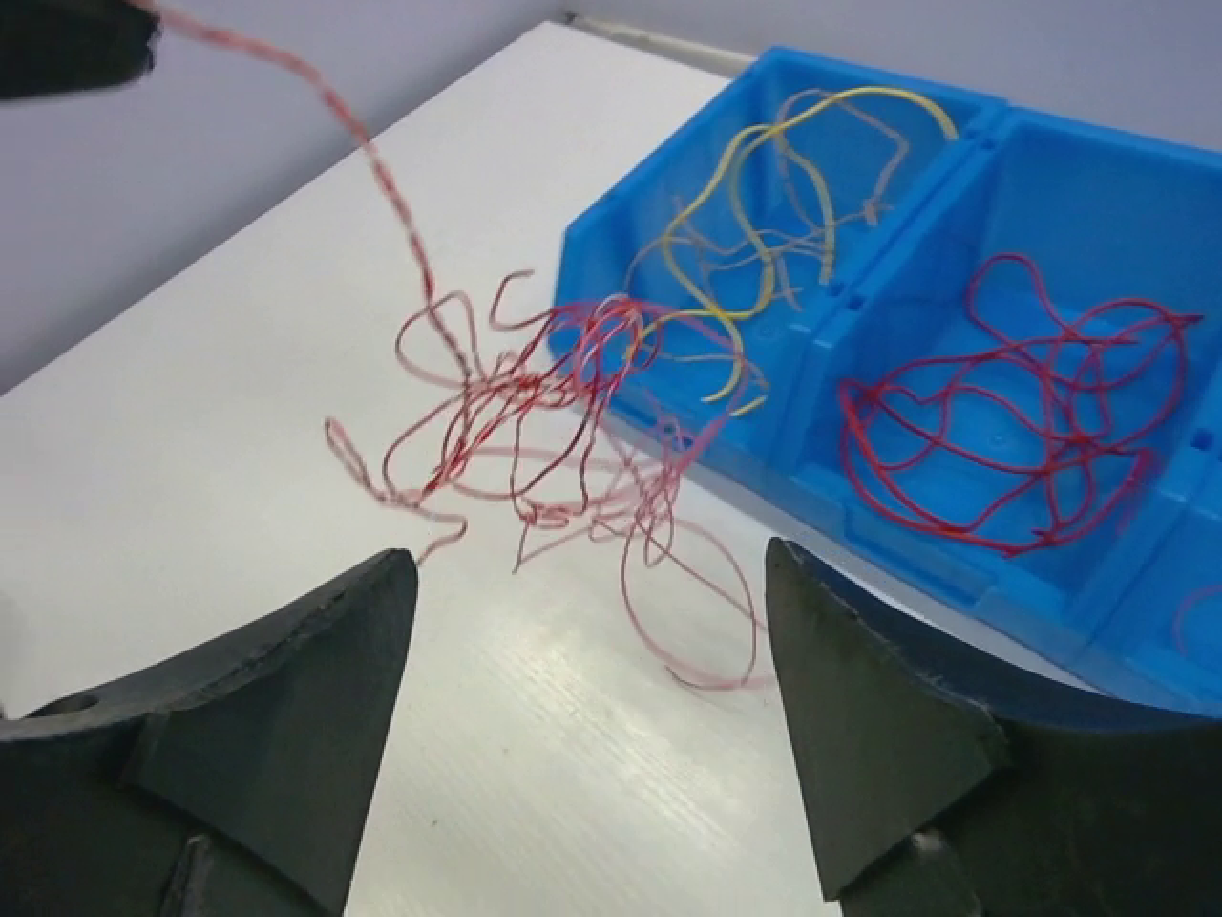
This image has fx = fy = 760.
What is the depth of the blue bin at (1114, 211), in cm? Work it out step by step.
Actual size ≈ 24.9 cm
Edge pixels: (913, 584), (1154, 141)
Apparent size = √((1154 − 913)² + (584 − 141)²) = 504 px
Depth = focal length × actual size / apparent size = 760 × 24.9 / 504 = 37.5 cm
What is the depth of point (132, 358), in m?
0.57
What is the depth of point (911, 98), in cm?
42.1
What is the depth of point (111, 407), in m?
0.55
